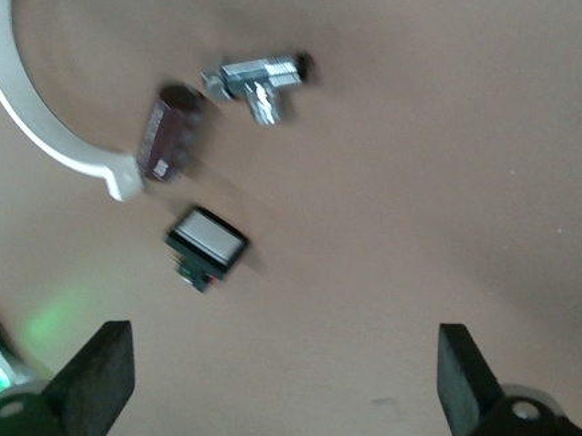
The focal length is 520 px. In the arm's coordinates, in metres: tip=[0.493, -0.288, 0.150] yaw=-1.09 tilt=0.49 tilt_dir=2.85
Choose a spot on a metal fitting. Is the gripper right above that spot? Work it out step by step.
Metal fitting: at (258, 80)
Spot straight below the gripper: (392, 156)
Offset right in the image ≈ -0.073 m
Offset up in the image ≈ 0.045 m
Image right, in the arm's axes = (cos(yaw), sin(yaw)) = (cos(-1.09), sin(-1.09)) = (0.462, -0.887)
Image up, in the arm's axes = (-sin(yaw), cos(yaw)) = (0.887, 0.462)
Move = offset right × image right + offset up × image up = -0.073 × (0.462, -0.887) + 0.045 × (0.887, 0.462) = (0.006, 0.086) m
New position = tip + move = (0.493, -0.288) + (0.006, 0.086) = (0.499, -0.202) m
Length of the move = √(0.006² + 0.086²) = 0.086 m
Lined up (within 0.02 m)? 0.086 ≥ 0.02, so no
